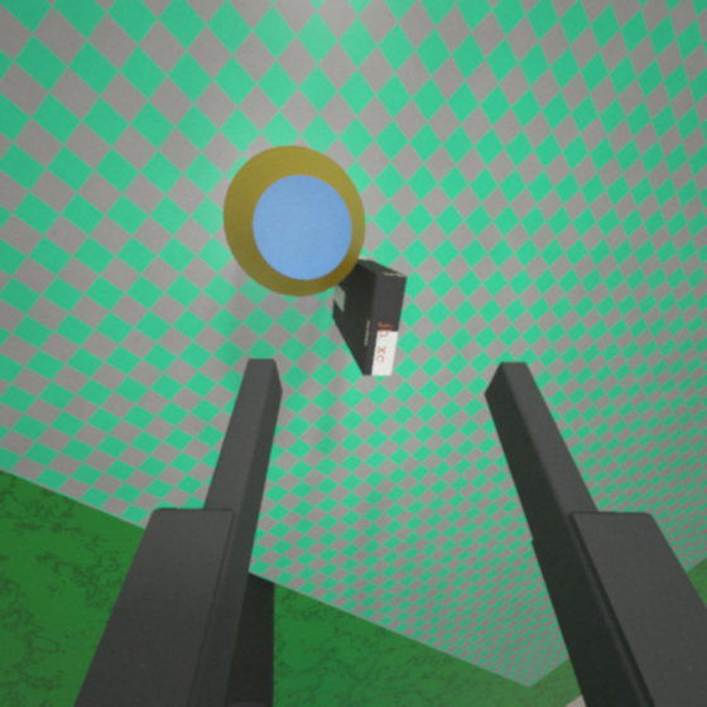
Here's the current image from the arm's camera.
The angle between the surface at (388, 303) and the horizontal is 0 deg.
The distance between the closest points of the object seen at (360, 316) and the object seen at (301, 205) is 0.6 centimeters.
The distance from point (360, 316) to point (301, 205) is 7.0 centimeters.
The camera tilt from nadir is 25 deg.
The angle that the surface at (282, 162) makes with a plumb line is 33 deg.
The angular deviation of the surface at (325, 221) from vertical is 90 deg.
